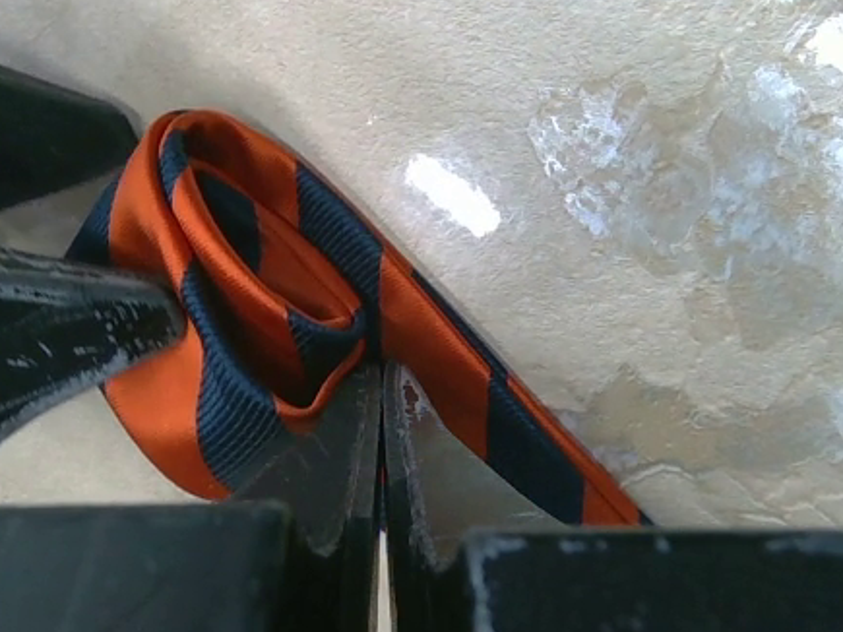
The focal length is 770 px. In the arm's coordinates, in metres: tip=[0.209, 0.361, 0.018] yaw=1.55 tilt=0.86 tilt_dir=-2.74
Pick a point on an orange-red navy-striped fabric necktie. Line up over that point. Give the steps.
Orange-red navy-striped fabric necktie: pixel (227, 375)
Where the gripper would land: (382, 380)
Gap right in the picture ≈ -0.011 m
Gap up in the picture ≈ 0.007 m
Picture right, in the arm's axes = (cos(yaw), sin(yaw)) = (cos(1.55), sin(1.55)) = (0.021, 1.000)
Picture up, in the arm's axes = (-sin(yaw), cos(yaw)) = (-1.000, 0.021)
Move = gap right × picture right + gap up × picture up = -0.011 × (0.021, 1.000) + 0.007 × (-1.000, 0.021) = (-0.007, -0.011) m
Target = tip + move = (0.209, 0.361) + (-0.007, -0.011) = (0.202, 0.350) m
Length of the move = √((-0.007)² + (-0.011)²) = 0.013 m
Lined up to begin with (within 0.02 m)? 0.013 < 0.02, so yes
